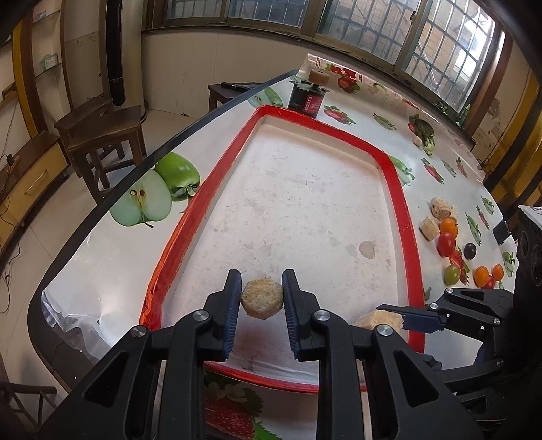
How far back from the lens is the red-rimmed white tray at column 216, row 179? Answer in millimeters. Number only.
173
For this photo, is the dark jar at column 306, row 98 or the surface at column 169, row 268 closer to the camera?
surface at column 169, row 268
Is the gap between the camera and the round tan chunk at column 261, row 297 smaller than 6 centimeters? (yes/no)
no
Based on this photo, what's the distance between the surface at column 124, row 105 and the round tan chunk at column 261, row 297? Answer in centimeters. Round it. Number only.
191
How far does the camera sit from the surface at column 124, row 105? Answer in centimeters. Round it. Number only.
127
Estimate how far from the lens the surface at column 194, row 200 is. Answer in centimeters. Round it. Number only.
14
